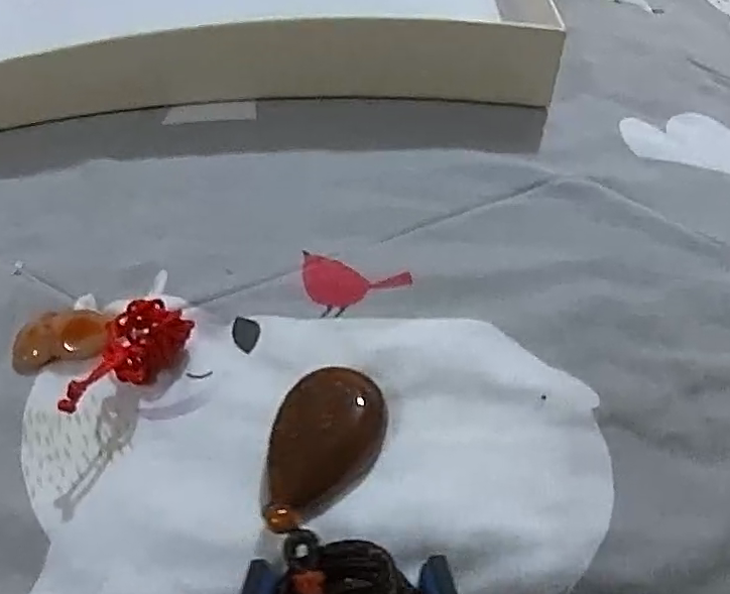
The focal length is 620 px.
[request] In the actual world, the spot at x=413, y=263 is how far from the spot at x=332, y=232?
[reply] 1.0 in
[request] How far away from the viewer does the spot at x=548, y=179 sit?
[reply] 7.6 in
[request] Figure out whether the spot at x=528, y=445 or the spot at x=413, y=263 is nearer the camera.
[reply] the spot at x=528, y=445
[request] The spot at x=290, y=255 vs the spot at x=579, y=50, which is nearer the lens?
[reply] the spot at x=290, y=255
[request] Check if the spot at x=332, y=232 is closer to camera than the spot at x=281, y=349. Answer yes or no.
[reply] no
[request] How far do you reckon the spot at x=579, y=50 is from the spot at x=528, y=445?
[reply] 7.4 in
